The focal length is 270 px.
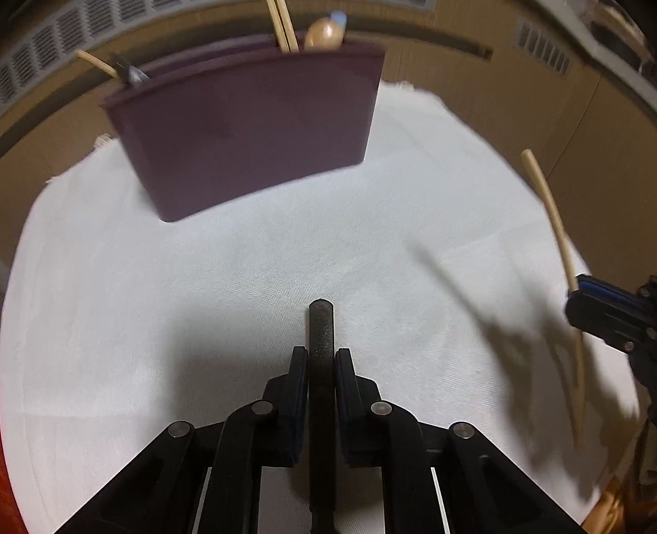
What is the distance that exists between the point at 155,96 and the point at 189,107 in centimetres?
2.2

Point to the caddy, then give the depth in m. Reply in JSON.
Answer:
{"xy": [247, 130], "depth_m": 0.149}

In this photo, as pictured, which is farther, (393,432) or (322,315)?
(322,315)

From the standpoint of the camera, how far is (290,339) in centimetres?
13.2

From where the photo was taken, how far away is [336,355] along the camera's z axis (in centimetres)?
11.0

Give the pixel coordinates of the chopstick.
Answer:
(557, 231)

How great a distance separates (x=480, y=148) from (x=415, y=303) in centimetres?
23.8

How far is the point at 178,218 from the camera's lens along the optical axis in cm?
17.3

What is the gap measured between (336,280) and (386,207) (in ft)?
0.236

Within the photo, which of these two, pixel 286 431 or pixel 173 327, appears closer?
pixel 286 431

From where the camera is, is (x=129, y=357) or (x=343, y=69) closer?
(x=129, y=357)

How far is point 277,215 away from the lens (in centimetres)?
17.9

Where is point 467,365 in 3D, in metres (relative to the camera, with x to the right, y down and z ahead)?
(0.077, 0.053, 0.129)

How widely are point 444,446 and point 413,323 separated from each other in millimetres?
87

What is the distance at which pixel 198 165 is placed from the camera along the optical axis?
151 millimetres

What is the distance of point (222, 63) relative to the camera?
0.348ft

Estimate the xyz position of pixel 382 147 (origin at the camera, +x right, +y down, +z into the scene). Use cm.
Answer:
(5.1, -11.2, 23.6)

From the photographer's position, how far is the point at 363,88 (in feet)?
0.519

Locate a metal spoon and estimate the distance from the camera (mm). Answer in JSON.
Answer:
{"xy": [322, 325], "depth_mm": 132}

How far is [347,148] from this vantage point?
20.0cm
